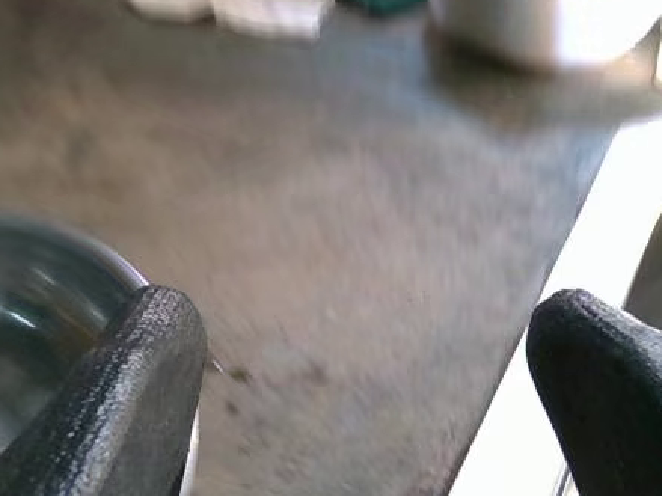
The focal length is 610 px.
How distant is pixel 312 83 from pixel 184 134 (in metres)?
0.08

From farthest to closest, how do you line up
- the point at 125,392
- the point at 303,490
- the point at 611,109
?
the point at 611,109 > the point at 303,490 > the point at 125,392

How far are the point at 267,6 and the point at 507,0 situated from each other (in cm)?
14.8

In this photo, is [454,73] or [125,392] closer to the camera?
[125,392]

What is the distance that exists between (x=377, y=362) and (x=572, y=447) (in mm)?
109

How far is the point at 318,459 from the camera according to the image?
0.556 feet

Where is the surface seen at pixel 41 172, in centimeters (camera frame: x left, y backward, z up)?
(12.1, -25.1, 3.1)

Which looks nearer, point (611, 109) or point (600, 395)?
point (600, 395)

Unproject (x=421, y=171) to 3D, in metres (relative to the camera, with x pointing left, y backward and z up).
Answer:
(-0.039, -0.270, 0.034)

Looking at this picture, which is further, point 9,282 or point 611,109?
point 611,109

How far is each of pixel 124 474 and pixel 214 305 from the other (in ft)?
0.47

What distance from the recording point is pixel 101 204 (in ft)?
0.79

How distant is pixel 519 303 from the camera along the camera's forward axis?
0.22 m

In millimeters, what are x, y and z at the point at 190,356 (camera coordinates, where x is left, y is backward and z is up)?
(21, -92, -16)

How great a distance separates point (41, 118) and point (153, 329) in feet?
0.78

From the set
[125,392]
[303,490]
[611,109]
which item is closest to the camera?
[125,392]

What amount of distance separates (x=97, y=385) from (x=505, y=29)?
0.998ft

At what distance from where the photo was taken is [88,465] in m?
0.06

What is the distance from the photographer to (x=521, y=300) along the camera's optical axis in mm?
219

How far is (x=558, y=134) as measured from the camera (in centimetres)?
29.6

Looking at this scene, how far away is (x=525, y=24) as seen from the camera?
1.022 feet

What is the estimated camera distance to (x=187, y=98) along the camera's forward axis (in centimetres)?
30.4

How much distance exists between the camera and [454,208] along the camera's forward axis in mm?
253
